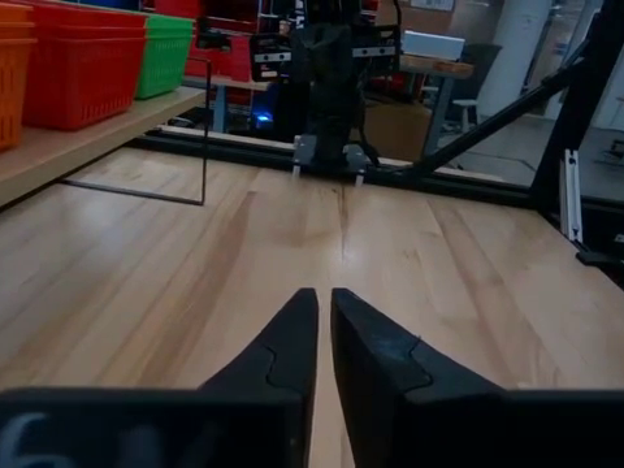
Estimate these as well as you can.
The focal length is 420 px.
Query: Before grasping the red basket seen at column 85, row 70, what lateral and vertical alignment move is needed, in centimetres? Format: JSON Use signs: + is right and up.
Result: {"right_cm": -14, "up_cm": 6}
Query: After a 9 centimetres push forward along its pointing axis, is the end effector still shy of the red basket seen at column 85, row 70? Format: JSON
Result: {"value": true}
